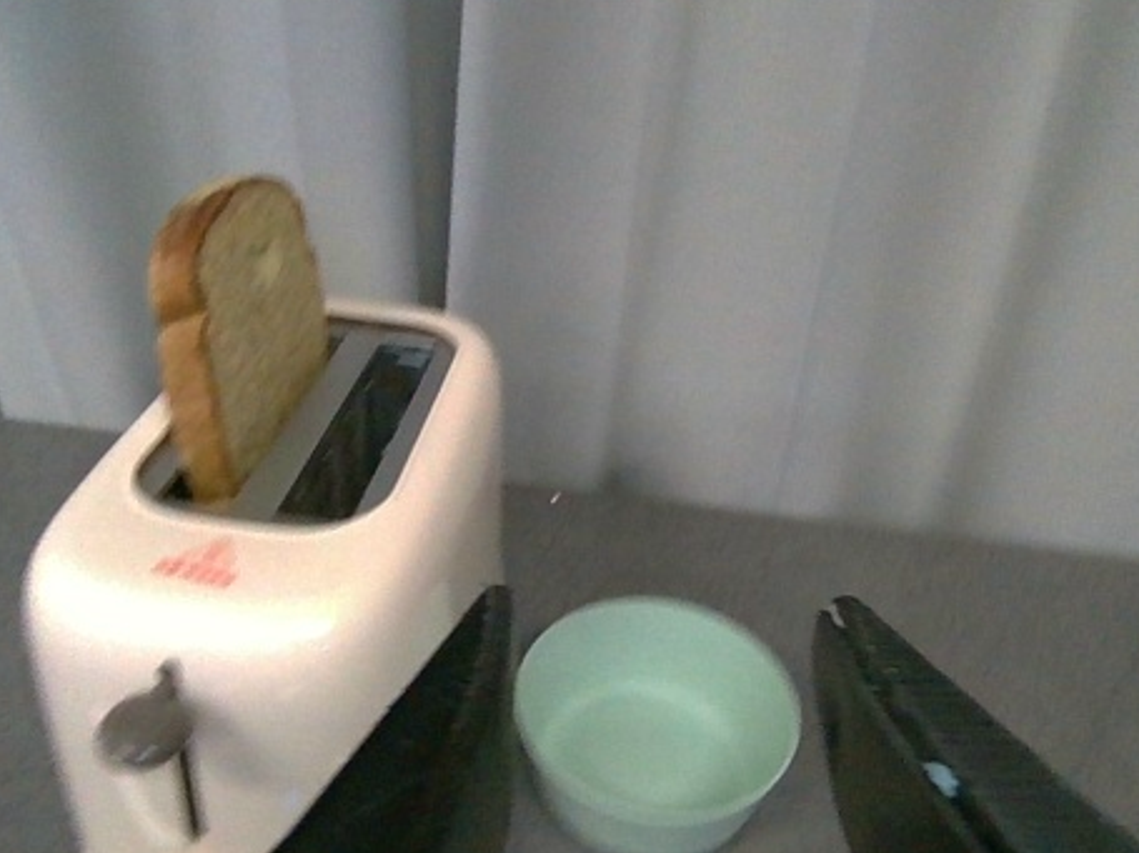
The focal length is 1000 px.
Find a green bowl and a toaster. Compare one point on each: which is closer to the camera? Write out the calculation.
Green bowl: at (657, 716), depth ≈ 46.1 cm
Toaster: at (216, 651), depth ≈ 27.9 cm
Compare the depths: 27.9 < 46.1
Closer to the camera: toaster
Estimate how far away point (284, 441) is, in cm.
36.1
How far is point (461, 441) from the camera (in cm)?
36.5
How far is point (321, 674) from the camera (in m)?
0.284
